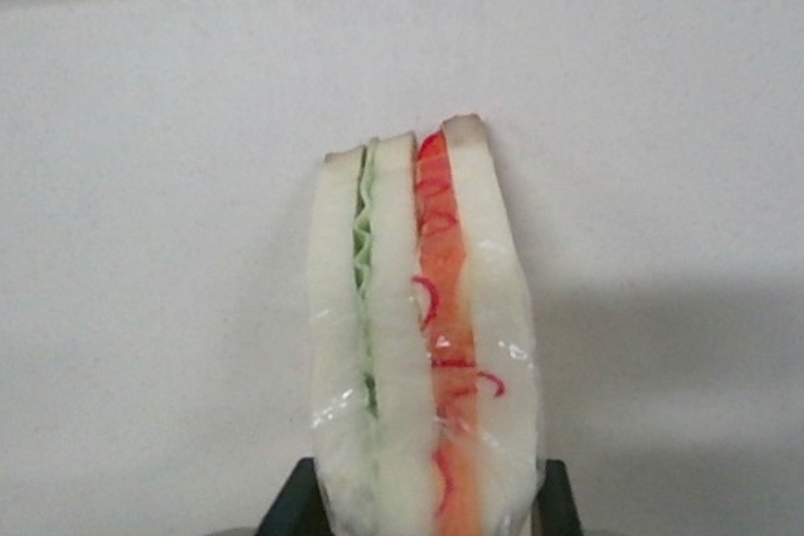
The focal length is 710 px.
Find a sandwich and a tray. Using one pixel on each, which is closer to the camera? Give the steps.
Sandwich: at (419, 368), depth ≈ 14.2 cm
Tray: at (777, 182), depth ≈ 20.5 cm
Depths: 14.2 < 20.5
Closer to the camera: sandwich
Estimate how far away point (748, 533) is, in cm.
21.5
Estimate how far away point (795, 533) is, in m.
0.21
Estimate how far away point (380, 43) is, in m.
0.20
